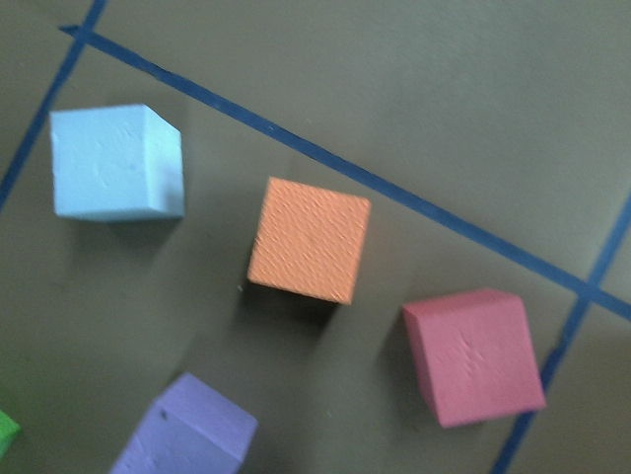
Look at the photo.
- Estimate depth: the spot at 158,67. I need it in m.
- 0.332 m
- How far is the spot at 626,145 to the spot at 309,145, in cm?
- 22.1 cm
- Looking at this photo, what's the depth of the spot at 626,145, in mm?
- 315 mm
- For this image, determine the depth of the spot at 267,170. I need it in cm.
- 32.8 cm
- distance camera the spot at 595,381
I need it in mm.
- 313 mm
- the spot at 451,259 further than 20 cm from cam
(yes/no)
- yes
